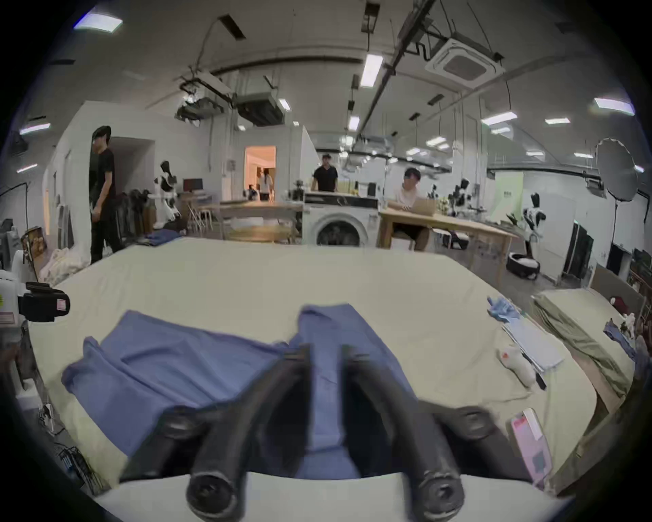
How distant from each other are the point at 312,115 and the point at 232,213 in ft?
26.102

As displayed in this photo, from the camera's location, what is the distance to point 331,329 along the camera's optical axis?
1.304 feet

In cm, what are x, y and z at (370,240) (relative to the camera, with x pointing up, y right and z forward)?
(16.8, 35.9, 152.8)

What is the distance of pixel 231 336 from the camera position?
1.125ft

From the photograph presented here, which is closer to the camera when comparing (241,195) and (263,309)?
(263,309)

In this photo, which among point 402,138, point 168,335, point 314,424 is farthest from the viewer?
point 402,138

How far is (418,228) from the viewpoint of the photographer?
2.117 meters

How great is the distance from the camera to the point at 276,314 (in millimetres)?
444

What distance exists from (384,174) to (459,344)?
8462 millimetres

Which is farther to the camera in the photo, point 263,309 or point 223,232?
point 223,232

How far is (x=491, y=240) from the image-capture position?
330.4cm

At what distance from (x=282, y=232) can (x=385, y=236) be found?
101.3 cm

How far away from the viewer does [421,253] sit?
1.053m

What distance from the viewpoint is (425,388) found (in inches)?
10.08

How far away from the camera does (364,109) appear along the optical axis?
6.635 m

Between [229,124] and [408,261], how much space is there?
6723 millimetres

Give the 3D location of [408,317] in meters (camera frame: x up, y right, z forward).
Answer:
(-0.147, 0.214, 0.461)

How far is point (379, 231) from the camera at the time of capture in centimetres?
157.4

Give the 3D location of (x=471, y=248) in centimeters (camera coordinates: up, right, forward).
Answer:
(29.5, 332.9, 360.1)

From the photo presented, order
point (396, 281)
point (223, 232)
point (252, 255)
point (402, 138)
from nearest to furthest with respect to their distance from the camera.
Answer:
1. point (396, 281)
2. point (252, 255)
3. point (223, 232)
4. point (402, 138)

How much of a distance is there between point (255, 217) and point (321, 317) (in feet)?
4.601

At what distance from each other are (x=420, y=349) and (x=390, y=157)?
345.10 inches

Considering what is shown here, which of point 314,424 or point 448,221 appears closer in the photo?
point 314,424
